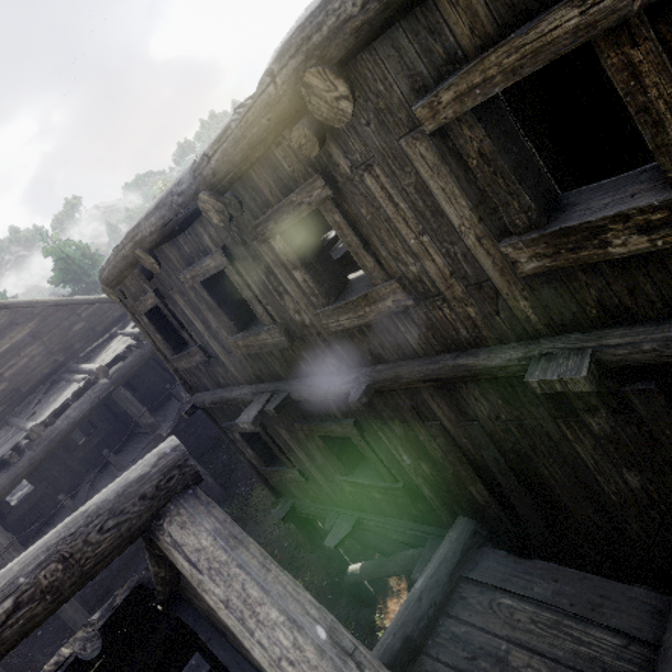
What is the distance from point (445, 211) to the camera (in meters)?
3.54

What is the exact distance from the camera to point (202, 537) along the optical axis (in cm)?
352

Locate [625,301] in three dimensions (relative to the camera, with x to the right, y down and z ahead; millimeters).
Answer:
(1896, -247, 3288)

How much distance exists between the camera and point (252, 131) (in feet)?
13.0

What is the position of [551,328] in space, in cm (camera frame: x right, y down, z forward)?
(161, -8, 375)

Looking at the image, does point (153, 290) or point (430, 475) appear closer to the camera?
point (430, 475)

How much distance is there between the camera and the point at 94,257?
110ft

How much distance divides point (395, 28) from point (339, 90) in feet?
1.84

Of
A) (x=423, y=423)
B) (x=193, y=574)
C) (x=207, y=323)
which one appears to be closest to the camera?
(x=193, y=574)

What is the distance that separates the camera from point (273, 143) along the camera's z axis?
4050 mm

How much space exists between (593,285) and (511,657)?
3.26 metres

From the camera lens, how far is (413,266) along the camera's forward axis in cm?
409

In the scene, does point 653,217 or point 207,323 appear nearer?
point 653,217

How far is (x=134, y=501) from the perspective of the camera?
3592mm

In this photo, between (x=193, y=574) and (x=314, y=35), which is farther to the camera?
(x=193, y=574)

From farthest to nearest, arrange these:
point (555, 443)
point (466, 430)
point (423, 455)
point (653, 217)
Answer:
1. point (423, 455)
2. point (466, 430)
3. point (555, 443)
4. point (653, 217)

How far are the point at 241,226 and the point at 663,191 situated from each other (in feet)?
12.3

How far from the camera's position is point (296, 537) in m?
13.4

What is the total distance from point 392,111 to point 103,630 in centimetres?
668

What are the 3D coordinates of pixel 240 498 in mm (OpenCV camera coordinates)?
(-2979, 4919, 15284)

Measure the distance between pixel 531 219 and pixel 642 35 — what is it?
1156 millimetres

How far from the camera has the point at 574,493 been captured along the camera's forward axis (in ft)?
15.8

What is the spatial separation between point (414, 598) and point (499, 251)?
3.71 metres
